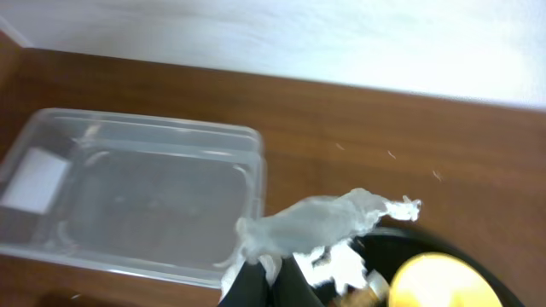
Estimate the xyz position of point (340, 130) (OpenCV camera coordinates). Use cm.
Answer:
(10.8, -3.8, 45.3)

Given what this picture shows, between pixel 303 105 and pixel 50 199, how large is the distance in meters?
0.413

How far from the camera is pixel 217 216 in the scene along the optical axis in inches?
15.93

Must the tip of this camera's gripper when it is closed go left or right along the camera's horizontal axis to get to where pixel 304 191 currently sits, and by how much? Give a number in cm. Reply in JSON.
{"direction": "right", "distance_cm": 4.7}

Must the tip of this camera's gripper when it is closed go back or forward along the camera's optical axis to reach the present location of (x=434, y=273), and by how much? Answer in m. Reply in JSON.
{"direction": "forward", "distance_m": 0.221}

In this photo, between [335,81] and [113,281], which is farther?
[335,81]

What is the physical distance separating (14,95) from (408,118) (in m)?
0.728

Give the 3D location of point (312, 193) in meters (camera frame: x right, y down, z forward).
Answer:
(0.057, 0.058, 0.414)

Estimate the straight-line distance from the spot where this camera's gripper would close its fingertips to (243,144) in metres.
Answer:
0.306

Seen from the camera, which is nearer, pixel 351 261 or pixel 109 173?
pixel 351 261

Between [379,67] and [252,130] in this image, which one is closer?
[252,130]

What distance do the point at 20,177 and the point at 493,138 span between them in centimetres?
68.3

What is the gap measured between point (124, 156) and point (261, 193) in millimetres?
236

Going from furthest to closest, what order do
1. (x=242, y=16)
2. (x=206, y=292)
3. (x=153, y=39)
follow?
(x=153, y=39) > (x=242, y=16) > (x=206, y=292)

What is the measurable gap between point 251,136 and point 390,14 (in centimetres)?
23.9

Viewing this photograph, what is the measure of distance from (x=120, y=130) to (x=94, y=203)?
12.1 centimetres

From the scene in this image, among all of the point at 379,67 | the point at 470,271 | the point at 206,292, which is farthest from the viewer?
the point at 379,67

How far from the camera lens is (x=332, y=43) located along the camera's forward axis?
0.418 m

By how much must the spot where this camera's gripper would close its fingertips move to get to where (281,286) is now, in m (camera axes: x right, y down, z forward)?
(0.002, -0.004, -0.033)

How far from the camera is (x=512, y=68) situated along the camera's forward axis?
39.3 centimetres

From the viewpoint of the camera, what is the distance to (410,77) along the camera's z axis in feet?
1.463

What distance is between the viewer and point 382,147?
17.18 inches

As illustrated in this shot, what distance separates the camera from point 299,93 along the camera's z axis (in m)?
0.487

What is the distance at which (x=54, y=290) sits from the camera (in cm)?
38.0

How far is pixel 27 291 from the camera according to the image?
383 mm

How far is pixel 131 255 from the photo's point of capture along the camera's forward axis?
0.389m

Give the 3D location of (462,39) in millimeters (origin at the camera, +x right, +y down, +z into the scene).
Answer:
(252, -153, 367)
